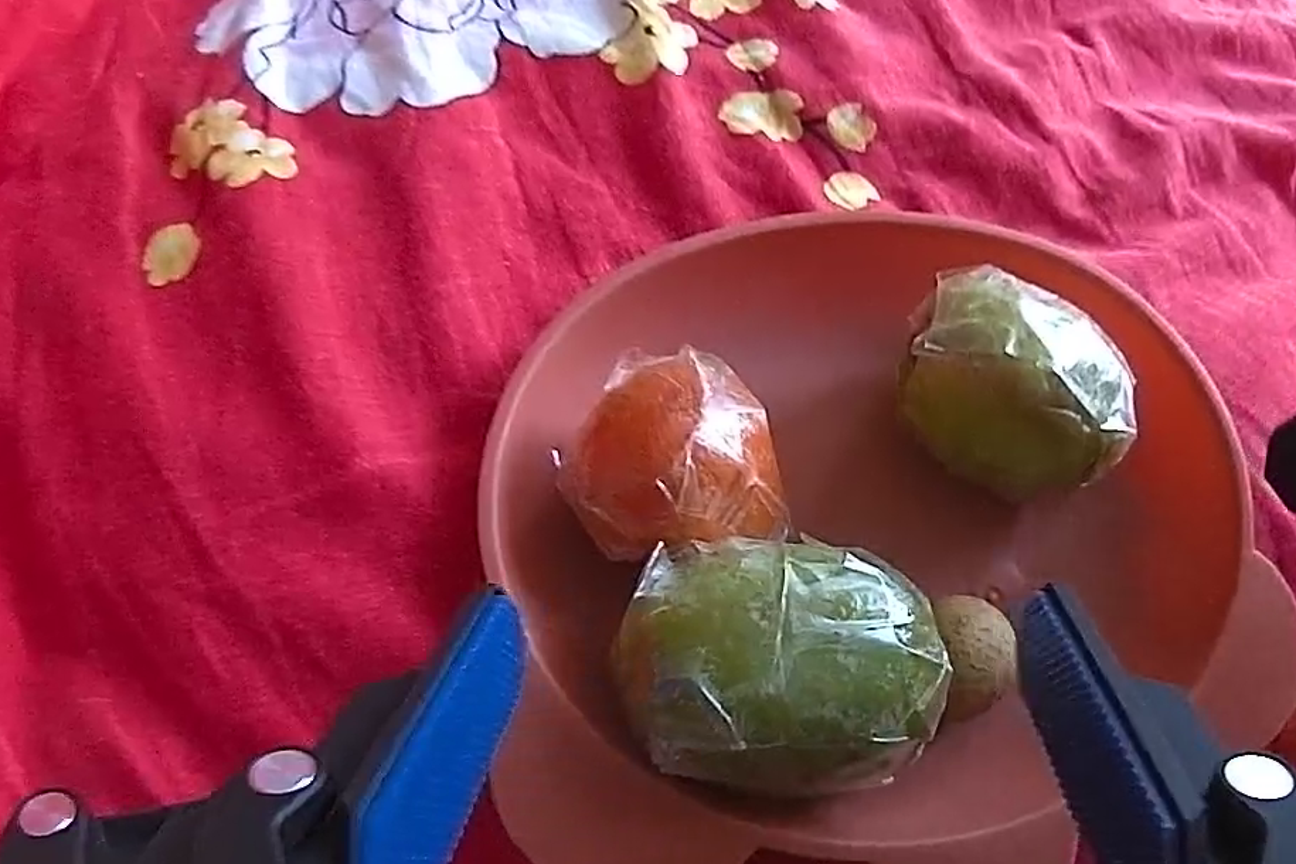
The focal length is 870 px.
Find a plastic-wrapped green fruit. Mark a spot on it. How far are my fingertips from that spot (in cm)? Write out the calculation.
Where the fingertips would meet: pixel (762, 616), depth: about 13.1 cm
Plastic-wrapped green fruit: pixel (769, 667), depth: about 12.8 cm
Forward = object depth - fingertip depth = 12.8 - 13.1 = -0.3 cm
Right of the fingertips: about 0.1 cm
Down from the fingertips: about 0.8 cm
Total distance = sqrt(forward^2 + right^2 + down^2) = sqrt((-0.3)^2 + 0.1^2 + 0.8^2) = 0.9 cm
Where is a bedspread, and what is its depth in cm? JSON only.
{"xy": [140, 162], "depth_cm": 18.8}
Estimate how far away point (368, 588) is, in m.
0.147
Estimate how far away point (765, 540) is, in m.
0.147
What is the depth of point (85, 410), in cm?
15.1
